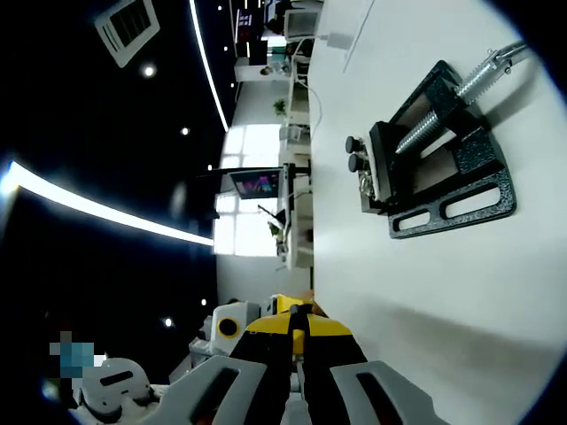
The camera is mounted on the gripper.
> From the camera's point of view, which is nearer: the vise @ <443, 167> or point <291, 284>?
The vise @ <443, 167>.
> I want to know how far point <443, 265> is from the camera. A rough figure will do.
0.1 m.
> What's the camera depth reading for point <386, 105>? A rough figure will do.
0.2 m.
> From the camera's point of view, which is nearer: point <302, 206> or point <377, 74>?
Point <377, 74>.
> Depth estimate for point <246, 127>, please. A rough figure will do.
4.4 m.
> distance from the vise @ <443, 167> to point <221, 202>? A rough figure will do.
4.6 m.
